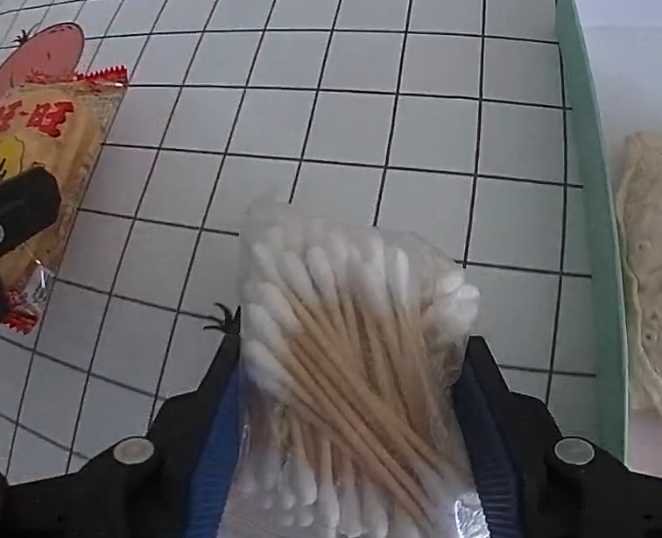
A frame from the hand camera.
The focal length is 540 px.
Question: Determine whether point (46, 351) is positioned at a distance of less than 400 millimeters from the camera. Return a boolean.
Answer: True

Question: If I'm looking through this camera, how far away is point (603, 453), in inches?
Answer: 3.0

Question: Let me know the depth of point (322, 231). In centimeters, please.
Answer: 11.6

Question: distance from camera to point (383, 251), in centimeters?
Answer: 11.3

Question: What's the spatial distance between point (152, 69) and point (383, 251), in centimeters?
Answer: 15.1

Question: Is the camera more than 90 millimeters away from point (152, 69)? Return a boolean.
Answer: True

